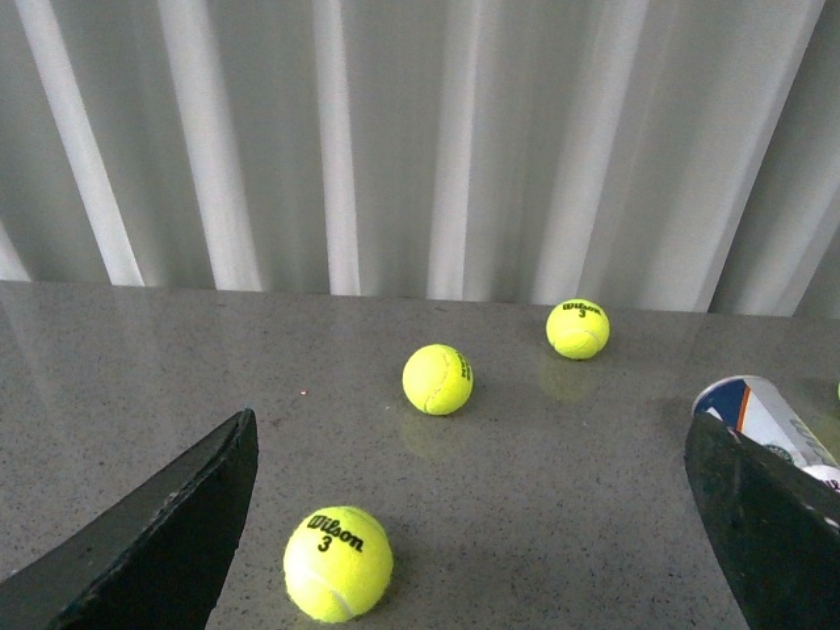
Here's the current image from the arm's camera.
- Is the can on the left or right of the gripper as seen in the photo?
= right
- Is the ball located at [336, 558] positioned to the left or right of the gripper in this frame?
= left
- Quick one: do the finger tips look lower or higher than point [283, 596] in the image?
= higher
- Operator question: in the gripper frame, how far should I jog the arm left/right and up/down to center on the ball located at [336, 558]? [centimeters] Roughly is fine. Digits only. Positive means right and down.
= (-6, 21)
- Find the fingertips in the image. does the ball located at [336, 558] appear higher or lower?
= lower
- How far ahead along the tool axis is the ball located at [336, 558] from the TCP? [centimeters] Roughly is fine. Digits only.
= 12
